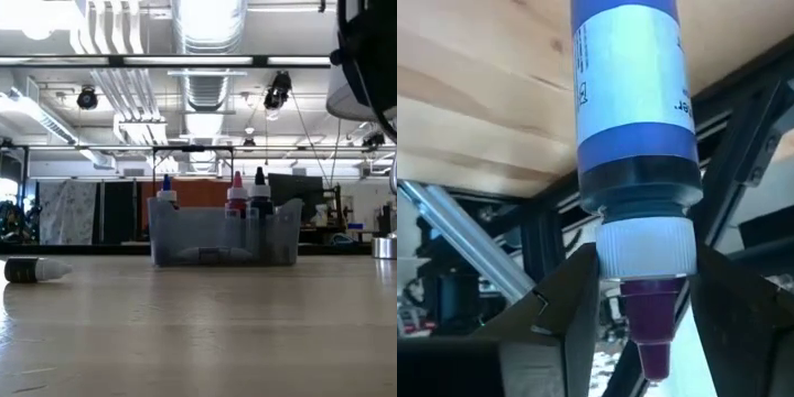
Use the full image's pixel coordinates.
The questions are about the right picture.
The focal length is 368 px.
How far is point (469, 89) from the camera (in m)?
0.18
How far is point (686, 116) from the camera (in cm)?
10.2
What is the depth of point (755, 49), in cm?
18.9
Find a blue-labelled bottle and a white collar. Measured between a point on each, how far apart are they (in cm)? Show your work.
Blue-labelled bottle: at (630, 102), depth ≈ 9.6 cm
White collar: at (645, 243), depth ≈ 8.9 cm
Gap in the image plane ≈ 3.6 cm
Depth gap = 9.6 - 8.9 = 0.7 cm
Total distance = sqrt(gap in the image plane^2 + depth gap^2) = sqrt(3.6^2 + 0.7^2) = 3.7 cm
